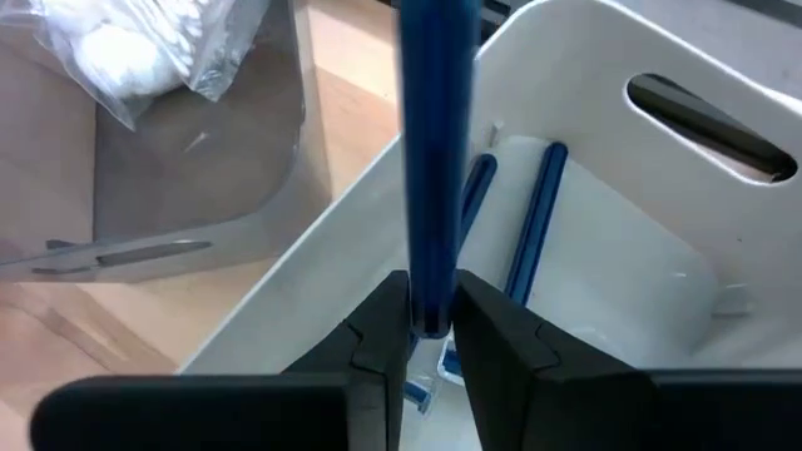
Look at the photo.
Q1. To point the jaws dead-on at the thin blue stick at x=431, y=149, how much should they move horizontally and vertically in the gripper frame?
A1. 0.005 meters left, 0.043 meters up.

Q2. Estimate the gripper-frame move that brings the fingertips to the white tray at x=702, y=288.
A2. 0.120 meters right, 0.032 meters down, 0.058 meters forward.

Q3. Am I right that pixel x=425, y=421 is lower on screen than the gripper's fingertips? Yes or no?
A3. Yes.

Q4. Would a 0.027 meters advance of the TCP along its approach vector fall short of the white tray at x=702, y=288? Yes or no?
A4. Yes.

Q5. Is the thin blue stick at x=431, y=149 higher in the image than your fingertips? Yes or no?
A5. Yes.

